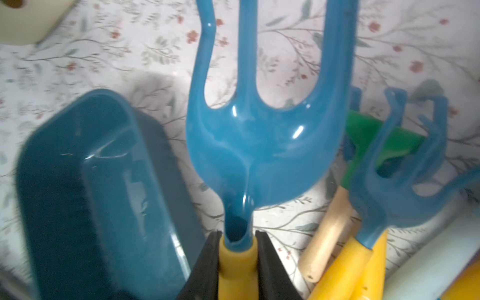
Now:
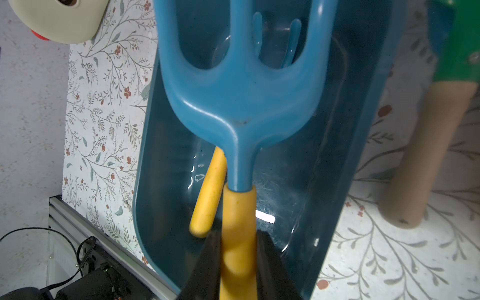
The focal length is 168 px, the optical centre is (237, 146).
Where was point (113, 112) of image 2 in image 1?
hidden
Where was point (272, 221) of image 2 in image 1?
hidden
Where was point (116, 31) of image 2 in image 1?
[72, 46]
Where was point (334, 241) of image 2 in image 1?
hidden
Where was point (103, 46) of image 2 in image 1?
[51, 56]
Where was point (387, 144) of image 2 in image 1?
[307, 205]
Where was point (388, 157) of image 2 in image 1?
[307, 215]
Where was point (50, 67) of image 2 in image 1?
out of view
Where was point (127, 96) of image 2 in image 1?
hidden
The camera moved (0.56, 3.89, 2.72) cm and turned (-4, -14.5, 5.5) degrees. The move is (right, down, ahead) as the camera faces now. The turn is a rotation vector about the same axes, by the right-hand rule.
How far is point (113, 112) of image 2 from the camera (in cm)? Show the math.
Same point in image 1: hidden, so can't triangulate
Estimated depth ≈ 29.9 cm
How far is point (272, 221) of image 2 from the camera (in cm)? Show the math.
Same point in image 1: hidden, so can't triangulate
Estimated depth ≈ 17.1 cm
